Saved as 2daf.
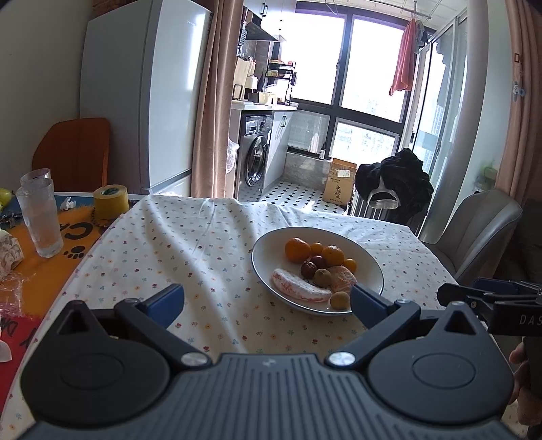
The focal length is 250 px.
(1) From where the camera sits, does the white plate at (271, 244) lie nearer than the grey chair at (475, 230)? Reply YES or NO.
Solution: YES
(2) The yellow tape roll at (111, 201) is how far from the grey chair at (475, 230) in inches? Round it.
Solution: 56 inches
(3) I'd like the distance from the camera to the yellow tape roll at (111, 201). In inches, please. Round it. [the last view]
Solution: 18 inches
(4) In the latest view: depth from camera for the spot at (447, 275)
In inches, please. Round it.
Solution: 18 inches
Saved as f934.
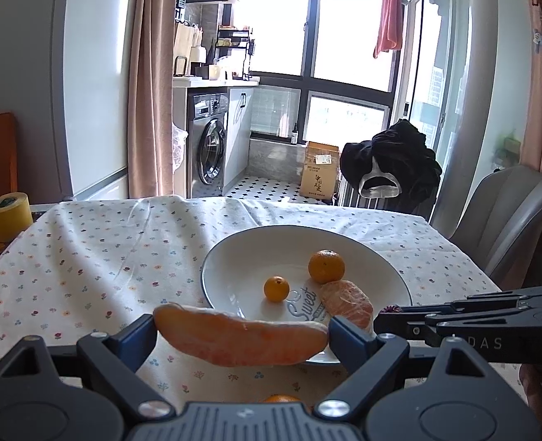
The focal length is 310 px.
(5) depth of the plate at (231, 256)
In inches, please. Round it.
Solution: 13 inches
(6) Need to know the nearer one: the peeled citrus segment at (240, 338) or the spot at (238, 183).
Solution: the peeled citrus segment at (240, 338)
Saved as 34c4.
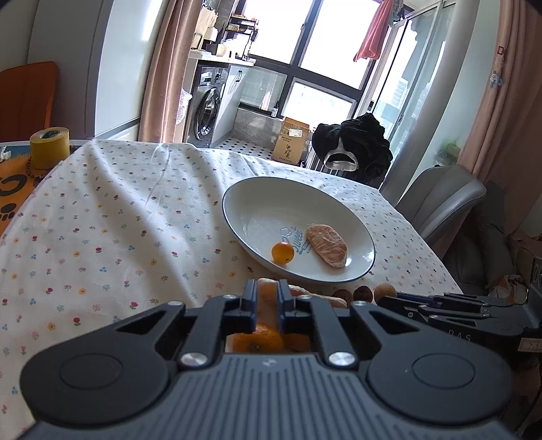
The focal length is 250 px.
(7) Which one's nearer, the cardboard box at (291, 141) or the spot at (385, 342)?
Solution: the spot at (385, 342)
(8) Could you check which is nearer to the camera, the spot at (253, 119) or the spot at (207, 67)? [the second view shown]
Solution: the spot at (207, 67)
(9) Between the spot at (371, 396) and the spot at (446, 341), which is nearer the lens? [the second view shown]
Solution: the spot at (371, 396)
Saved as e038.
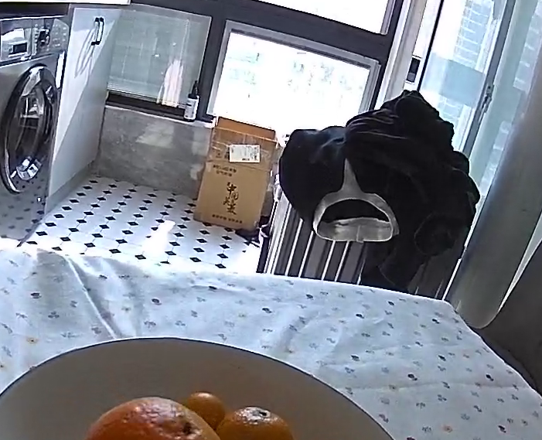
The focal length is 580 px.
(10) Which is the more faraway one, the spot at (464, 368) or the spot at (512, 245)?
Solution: the spot at (512, 245)
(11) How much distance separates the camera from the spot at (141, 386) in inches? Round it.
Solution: 11 inches
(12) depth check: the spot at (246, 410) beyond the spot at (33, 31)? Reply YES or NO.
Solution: NO
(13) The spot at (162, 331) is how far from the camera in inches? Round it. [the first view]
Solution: 3 inches
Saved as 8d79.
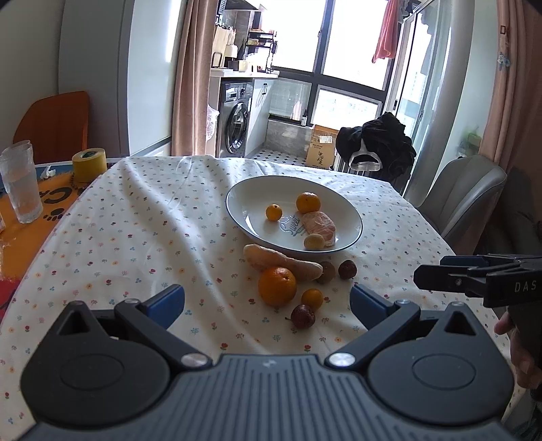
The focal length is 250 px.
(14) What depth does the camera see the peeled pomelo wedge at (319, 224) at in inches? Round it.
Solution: 15 inches
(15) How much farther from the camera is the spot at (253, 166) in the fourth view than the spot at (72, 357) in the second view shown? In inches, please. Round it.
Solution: 95 inches
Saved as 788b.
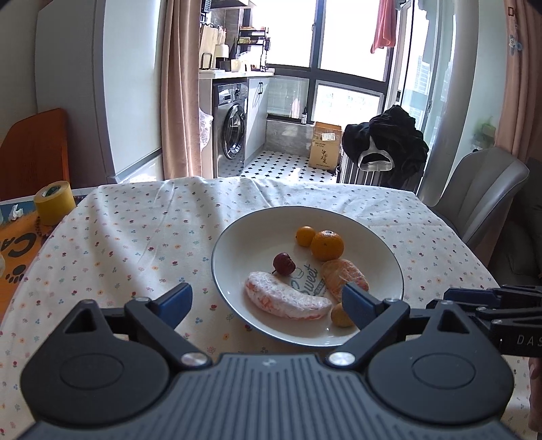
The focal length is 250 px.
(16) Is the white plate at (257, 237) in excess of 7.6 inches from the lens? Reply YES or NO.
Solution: YES
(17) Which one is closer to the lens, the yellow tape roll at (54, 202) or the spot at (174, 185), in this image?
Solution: the yellow tape roll at (54, 202)
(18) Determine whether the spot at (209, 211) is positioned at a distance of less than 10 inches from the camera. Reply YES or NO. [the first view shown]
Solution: NO
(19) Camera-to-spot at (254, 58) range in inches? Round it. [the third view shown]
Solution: 93 inches
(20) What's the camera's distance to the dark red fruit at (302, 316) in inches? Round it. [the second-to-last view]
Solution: 9 inches
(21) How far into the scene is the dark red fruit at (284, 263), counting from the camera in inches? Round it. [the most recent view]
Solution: 11 inches
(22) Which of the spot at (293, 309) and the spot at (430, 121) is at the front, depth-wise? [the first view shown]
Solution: the spot at (293, 309)
